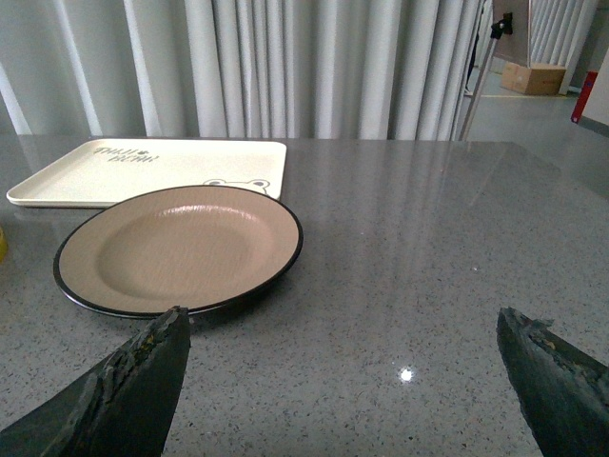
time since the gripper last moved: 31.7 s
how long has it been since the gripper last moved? 31.7 s
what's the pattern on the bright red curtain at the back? the curtain at the back is white, not red, and it looks plain.
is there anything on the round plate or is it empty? the round plate is empty.
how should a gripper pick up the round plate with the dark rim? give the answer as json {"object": "round plate", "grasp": "pinch the raised rim at one side", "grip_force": "gentle but firm", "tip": "lift slowly and keep it level"}
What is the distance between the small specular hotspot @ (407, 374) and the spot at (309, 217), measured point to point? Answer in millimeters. 261
